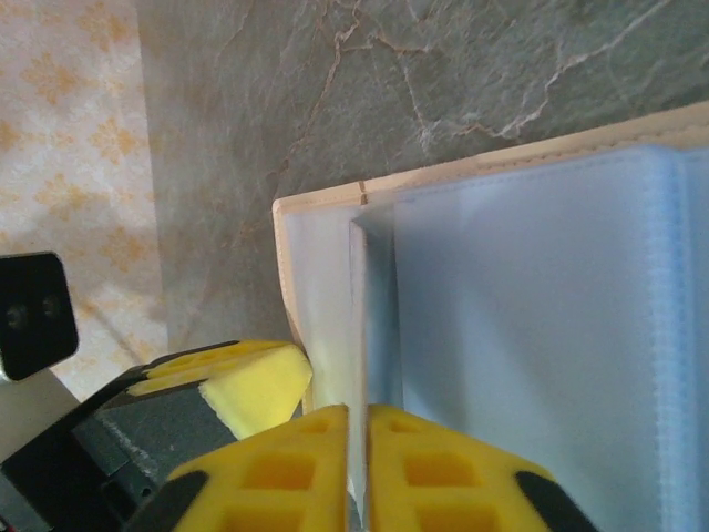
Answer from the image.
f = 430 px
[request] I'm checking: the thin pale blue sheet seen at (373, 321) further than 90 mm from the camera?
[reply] Yes
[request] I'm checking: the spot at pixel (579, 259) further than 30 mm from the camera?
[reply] Yes
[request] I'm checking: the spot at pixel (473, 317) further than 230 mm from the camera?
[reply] No
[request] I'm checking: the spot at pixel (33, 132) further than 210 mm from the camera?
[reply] Yes
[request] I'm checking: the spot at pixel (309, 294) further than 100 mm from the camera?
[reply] Yes
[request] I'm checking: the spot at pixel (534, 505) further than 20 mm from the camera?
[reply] Yes
